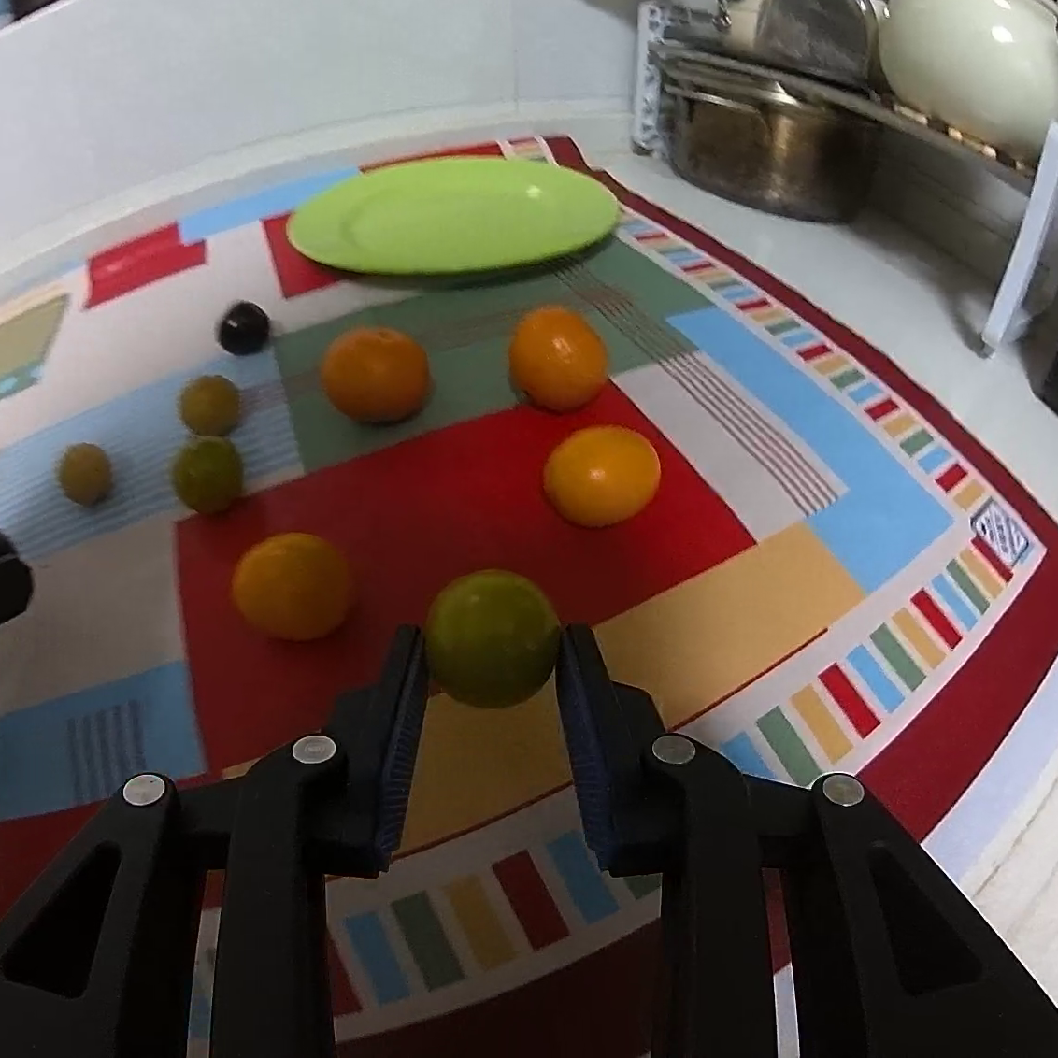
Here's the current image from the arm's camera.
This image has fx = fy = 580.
Imagine walking toward the camera from a point far beyond both objects along its line of sight. Which would you reach second, the orange at column 558, row 359 or the green fruit at column 491, row 629? The green fruit
In a depth map where nearer surfaces are rendered brighter, which of the green fruit at column 491, row 629 or the orange at column 558, row 359 would appear brighter? The green fruit
Which is nearer to bumping into the bottom border of the picture: the green fruit at column 491, row 629 or the orange at column 558, row 359? The green fruit
